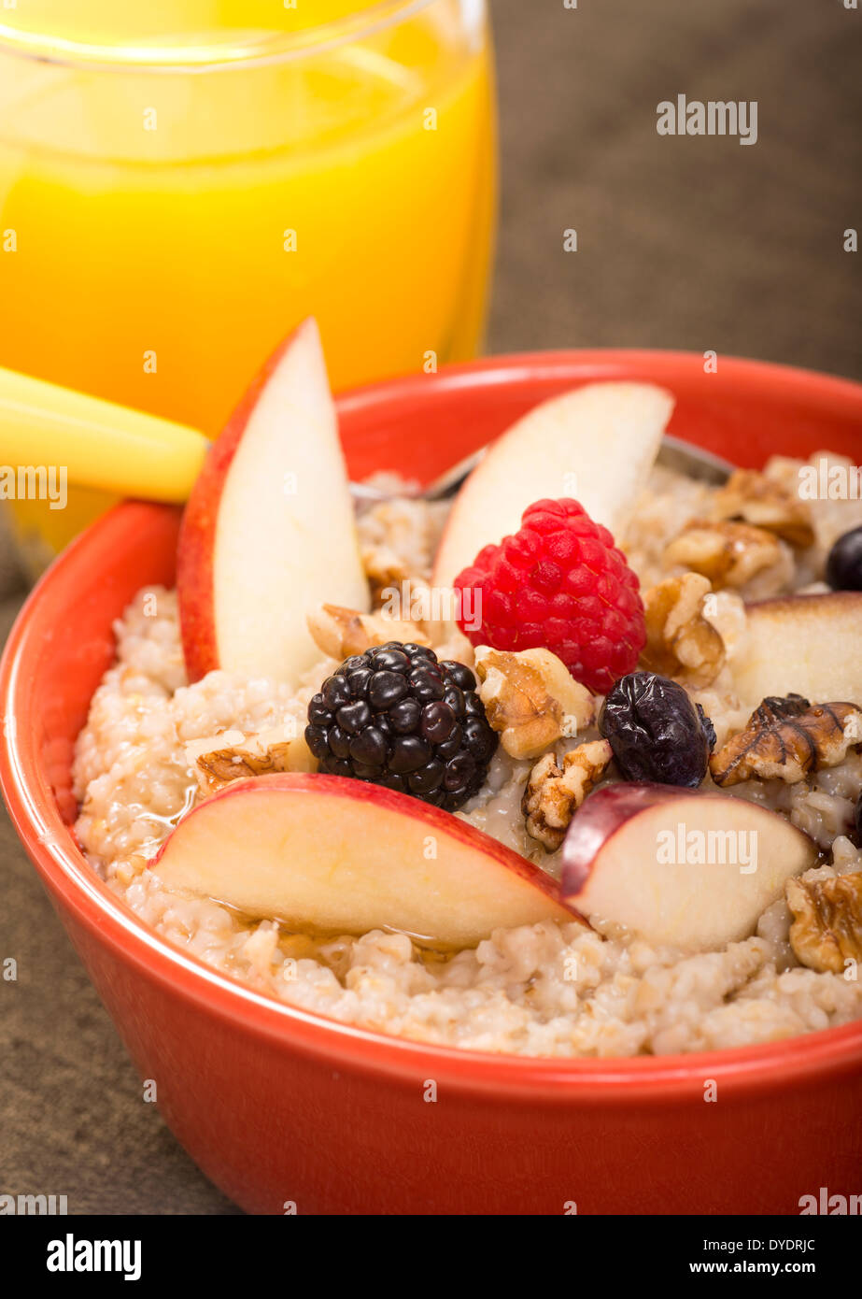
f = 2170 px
i need the depth for the walnut half at [246, 756]
A) 16.4cm
B) 30.9cm

B

depth of the blueberry at [657, 732]
A) 90.0cm
B) 29.8cm
C) 43.1cm
D) 62.3cm

B

Which sits further from the lens, the raspberry at [558, 595] or pixel [227, 381]?
A) pixel [227, 381]
B) the raspberry at [558, 595]

A

In this picture, how far from the camera is the blackberry?
A) 59.2cm
B) 29.5cm

B

camera to the apple slice at [355, 860] distance pls
A) 29.1cm
B) 16.9cm

A

